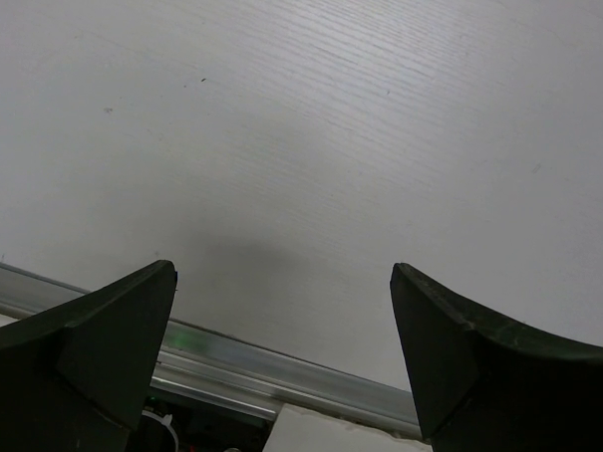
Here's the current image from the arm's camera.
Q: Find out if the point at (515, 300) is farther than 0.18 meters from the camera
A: yep
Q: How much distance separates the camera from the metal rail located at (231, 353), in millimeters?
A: 307 millimeters
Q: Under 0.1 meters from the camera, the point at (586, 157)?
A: nope
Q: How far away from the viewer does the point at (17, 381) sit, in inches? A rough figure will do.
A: 3 inches
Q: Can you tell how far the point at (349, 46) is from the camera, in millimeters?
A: 250 millimeters
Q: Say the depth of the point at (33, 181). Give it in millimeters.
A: 264 millimeters
